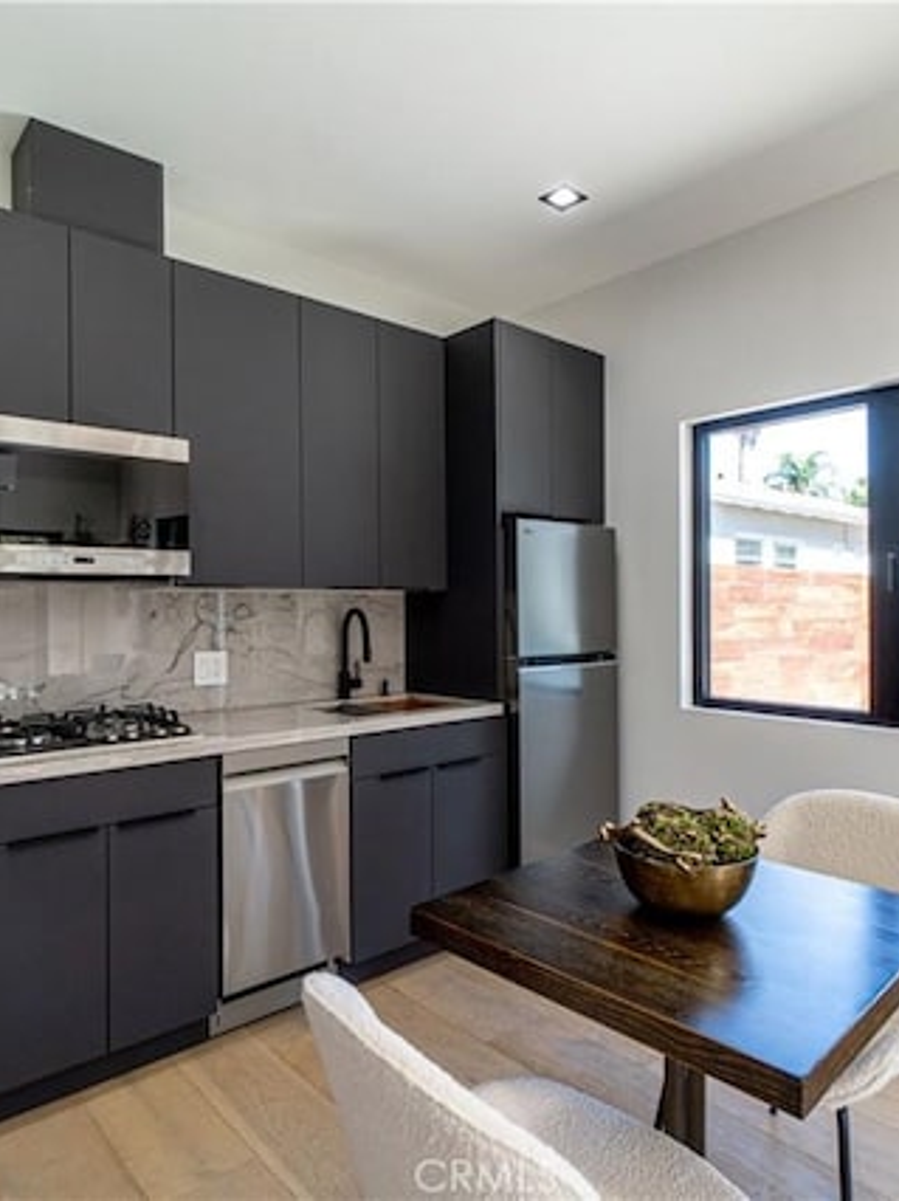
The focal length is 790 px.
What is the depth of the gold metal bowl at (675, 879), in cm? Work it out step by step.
Endpoints: (611, 850), (757, 865)
Physical span ≈ 24.9 cm
Span in pixels = √((757 - 611)² + (865 - 850)²) = 147 px
Depth = focal length × physical span / span in pixels = 790 × 24.9 / 147 = 133.8 cm
